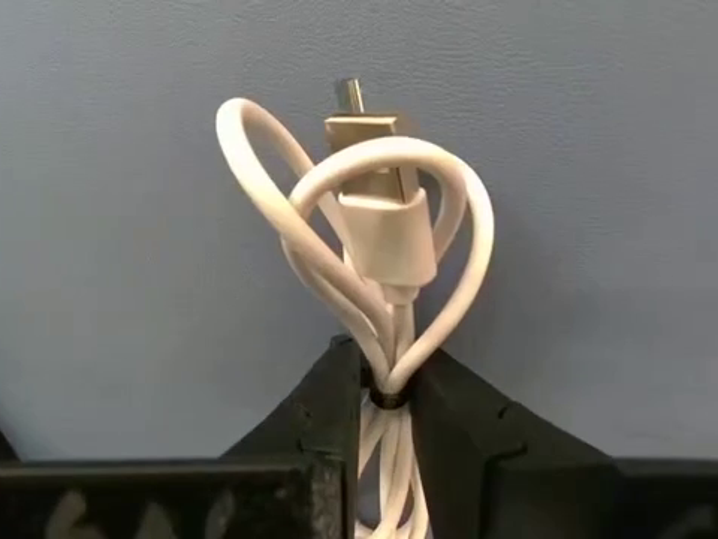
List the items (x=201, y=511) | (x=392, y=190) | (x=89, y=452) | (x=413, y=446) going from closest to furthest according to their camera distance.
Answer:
(x=201, y=511)
(x=392, y=190)
(x=413, y=446)
(x=89, y=452)

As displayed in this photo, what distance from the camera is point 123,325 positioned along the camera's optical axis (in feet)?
0.39

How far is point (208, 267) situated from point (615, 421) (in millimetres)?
96

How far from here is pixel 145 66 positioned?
0.315 ft

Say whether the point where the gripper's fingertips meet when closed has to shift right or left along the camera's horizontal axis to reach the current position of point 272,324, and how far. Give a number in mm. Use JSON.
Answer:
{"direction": "left", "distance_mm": 26}

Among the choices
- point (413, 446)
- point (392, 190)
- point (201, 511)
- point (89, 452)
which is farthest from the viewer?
point (89, 452)

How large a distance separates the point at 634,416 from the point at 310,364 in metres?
0.07

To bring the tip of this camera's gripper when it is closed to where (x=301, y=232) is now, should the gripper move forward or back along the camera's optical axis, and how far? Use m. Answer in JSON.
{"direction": "back", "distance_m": 0.032}

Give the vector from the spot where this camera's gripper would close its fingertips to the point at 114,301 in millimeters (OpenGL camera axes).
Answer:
(-66, 12, -6)

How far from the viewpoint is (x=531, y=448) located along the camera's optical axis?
0.06m

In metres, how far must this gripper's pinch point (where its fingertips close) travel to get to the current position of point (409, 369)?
0.02

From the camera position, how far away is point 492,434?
0.07 metres

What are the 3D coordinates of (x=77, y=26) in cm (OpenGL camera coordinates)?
(-5.7, 4.9, -9.6)

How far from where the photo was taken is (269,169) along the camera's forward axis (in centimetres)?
10.0

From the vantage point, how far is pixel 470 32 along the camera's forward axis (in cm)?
8.6

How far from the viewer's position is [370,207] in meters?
0.08

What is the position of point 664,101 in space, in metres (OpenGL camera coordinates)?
(0.053, 0.029, -0.085)

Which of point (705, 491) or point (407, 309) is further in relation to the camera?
point (407, 309)

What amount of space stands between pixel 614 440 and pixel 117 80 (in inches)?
5.18

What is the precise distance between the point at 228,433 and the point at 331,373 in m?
0.06

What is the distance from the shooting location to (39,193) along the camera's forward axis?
109 millimetres

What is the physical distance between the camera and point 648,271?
95 millimetres

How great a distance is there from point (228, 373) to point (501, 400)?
0.227 ft

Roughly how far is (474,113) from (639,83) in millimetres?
28

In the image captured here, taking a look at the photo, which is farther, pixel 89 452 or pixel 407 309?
pixel 89 452

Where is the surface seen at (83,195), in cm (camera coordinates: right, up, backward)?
(-6.3, 1.7, -10.8)

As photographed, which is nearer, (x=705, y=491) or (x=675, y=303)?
(x=705, y=491)
